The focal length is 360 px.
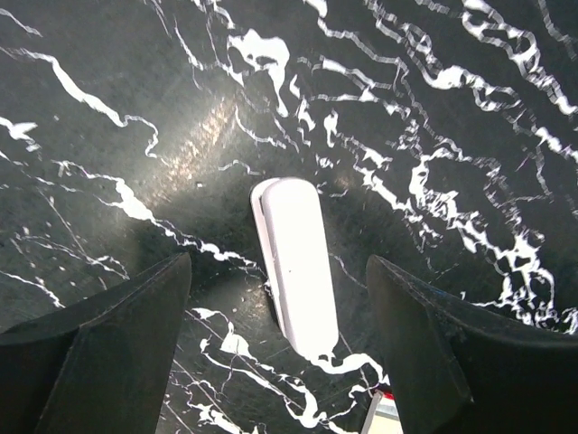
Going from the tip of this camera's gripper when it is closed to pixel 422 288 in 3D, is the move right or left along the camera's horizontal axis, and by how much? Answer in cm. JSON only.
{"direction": "right", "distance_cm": 4.3}

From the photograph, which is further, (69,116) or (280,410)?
(280,410)

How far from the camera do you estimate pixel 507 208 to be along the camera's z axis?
28.2 centimetres

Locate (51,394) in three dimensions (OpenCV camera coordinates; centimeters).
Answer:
(-4.0, 3.0, 6.1)

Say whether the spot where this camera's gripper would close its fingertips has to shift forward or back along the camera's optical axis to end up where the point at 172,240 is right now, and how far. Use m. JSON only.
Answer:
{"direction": "forward", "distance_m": 0.068}

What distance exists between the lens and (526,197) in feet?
0.941

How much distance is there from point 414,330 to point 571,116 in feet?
1.025

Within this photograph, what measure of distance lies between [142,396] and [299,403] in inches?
6.85

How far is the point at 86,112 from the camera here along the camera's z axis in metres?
0.201

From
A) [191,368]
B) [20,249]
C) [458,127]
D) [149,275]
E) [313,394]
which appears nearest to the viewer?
[149,275]

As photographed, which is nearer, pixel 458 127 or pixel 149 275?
pixel 149 275

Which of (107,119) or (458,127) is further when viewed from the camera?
(458,127)

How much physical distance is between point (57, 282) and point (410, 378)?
0.195 meters

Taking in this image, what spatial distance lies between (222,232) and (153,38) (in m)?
0.124

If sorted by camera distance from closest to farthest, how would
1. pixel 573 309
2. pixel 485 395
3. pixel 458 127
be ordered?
pixel 485 395, pixel 458 127, pixel 573 309

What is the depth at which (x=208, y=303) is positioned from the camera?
224 millimetres

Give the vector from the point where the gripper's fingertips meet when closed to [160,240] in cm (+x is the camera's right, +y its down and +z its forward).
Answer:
(-7.2, -0.6, 6.6)

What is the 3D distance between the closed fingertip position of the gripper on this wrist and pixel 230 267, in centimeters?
8.4

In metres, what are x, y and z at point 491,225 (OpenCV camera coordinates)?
(0.167, 0.005, 0.279)

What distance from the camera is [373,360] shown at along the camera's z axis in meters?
0.257

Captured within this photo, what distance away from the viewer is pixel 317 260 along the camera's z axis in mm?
193

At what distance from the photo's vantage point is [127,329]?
0.087m

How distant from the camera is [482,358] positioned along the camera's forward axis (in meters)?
0.063

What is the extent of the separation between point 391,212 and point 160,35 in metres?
0.190

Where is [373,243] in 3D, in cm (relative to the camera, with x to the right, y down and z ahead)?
(6.5, 1.7, 25.3)

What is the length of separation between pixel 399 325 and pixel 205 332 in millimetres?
151

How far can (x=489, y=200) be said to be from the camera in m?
0.277
